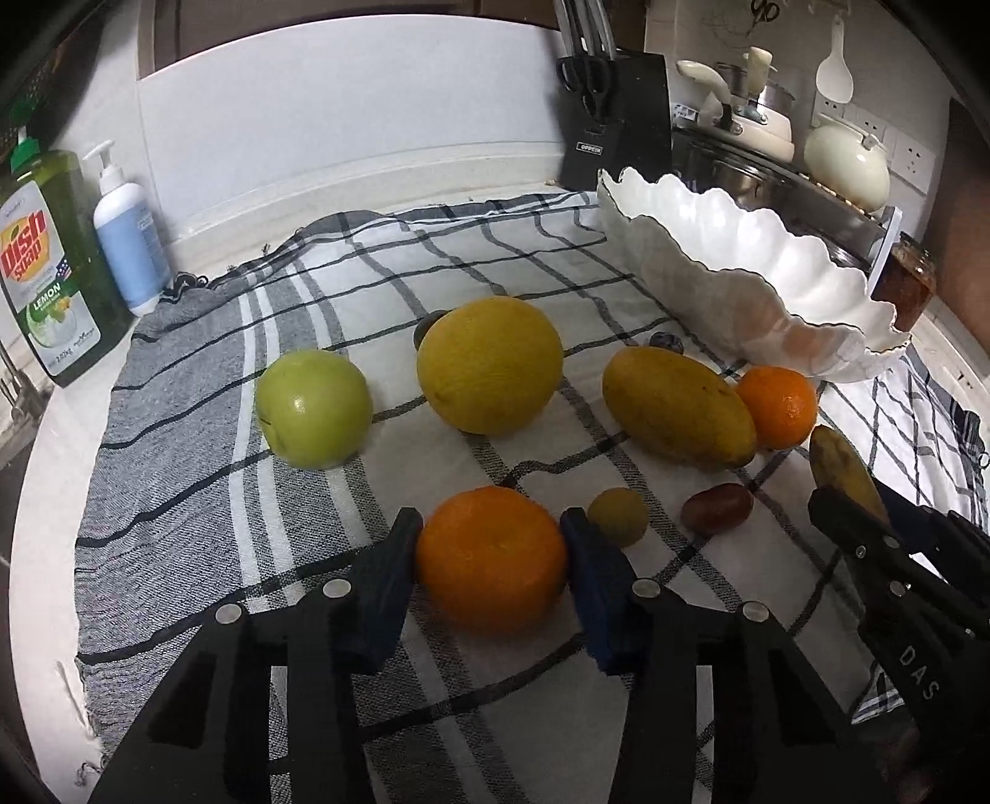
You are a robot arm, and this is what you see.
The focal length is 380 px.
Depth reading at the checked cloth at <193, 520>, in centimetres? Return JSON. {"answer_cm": 12.7}
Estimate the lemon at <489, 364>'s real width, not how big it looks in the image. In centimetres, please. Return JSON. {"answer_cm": 5.7}
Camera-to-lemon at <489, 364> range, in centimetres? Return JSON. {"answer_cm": 13.3}
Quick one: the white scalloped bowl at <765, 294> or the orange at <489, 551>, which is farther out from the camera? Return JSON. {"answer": "white scalloped bowl"}
